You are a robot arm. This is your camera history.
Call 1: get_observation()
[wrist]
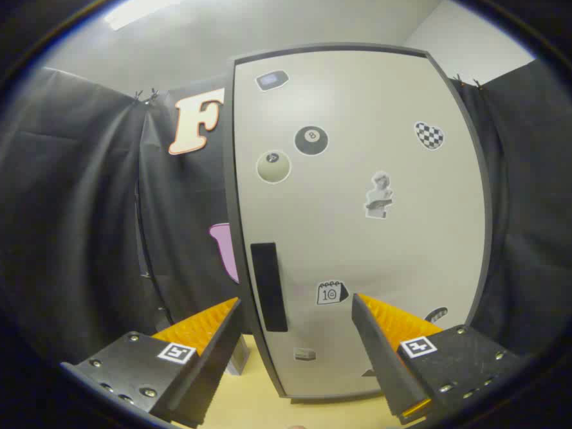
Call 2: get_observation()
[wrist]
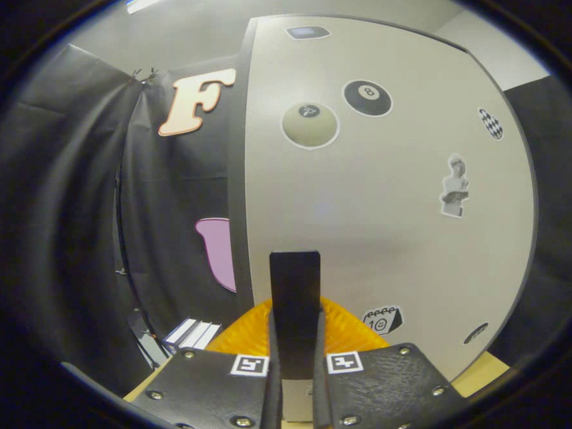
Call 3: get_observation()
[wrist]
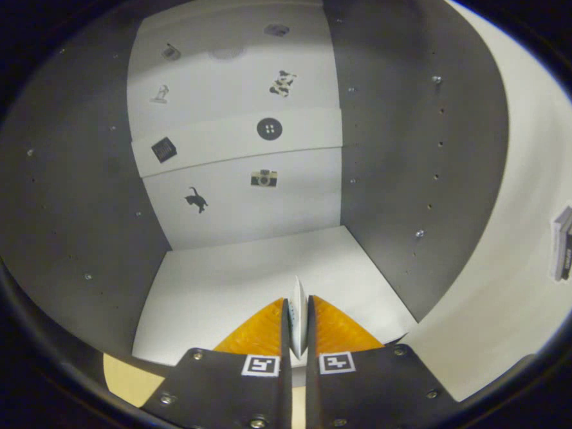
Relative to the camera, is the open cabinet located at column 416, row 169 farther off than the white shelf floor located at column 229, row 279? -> no
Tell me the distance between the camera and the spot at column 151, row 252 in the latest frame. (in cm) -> The camera is separated from the spot at column 151, row 252 in the latest frame by 29.8 cm.
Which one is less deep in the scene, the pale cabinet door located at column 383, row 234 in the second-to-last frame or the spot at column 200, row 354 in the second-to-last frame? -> When the pale cabinet door located at column 383, row 234 in the second-to-last frame and the spot at column 200, row 354 in the second-to-last frame are compared by distance to the camera, the closer is the spot at column 200, row 354 in the second-to-last frame.
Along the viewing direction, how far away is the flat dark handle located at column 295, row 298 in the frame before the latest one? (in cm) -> Along the camera's viewing axis, the flat dark handle located at column 295, row 298 in the frame before the latest one is 11.7 cm out.
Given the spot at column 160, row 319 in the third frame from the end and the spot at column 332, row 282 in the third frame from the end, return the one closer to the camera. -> Out of the spot at column 160, row 319 in the third frame from the end and the spot at column 332, row 282 in the third frame from the end, closest to the camera is the spot at column 332, row 282 in the third frame from the end.
